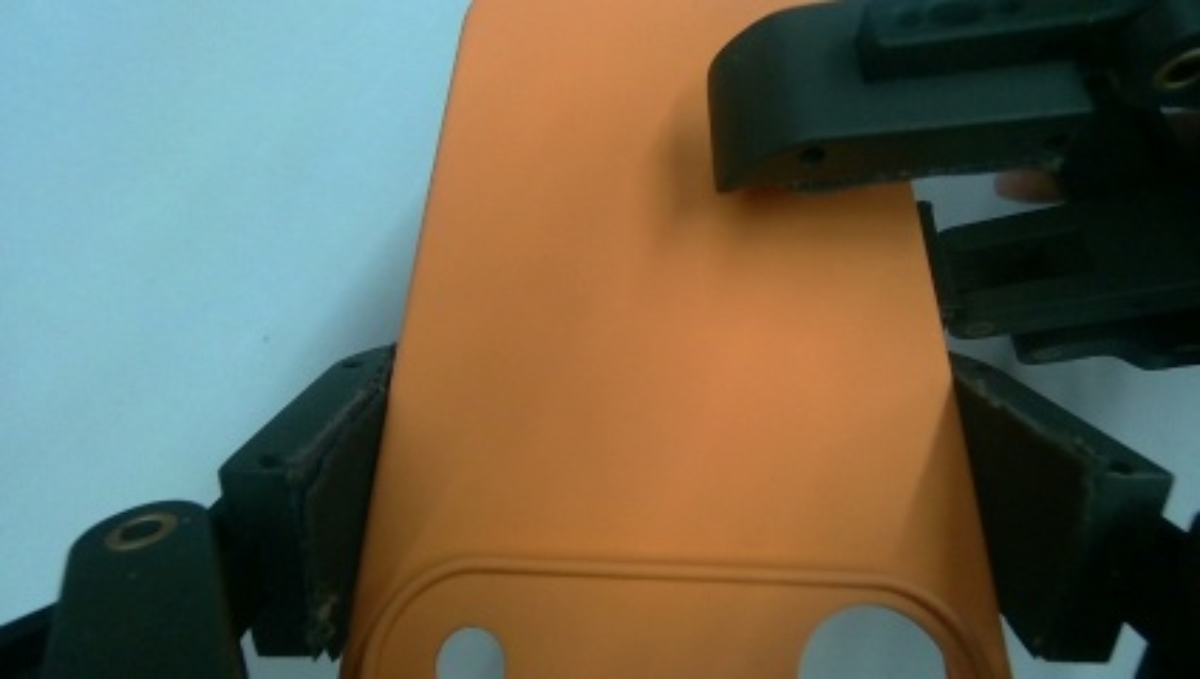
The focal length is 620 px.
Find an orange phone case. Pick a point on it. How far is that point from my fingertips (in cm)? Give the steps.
Where the fingertips would meet: at (652, 380), depth: about 11.4 cm
Orange phone case: at (672, 476), depth: about 6.8 cm
Forward = object depth - fingertip depth = 6.8 - 11.4 = -4.6 cm
Right of the fingertips: about -0.2 cm
Down from the fingertips: about 0.8 cm
Distance = sqrt(forward^2 + right^2 + down^2) = sqrt((-4.6)^2 + (-0.2)^2 + 0.8^2) = 4.7 cm
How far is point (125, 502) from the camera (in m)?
0.155
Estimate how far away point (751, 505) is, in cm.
6.7
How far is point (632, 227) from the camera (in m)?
0.082
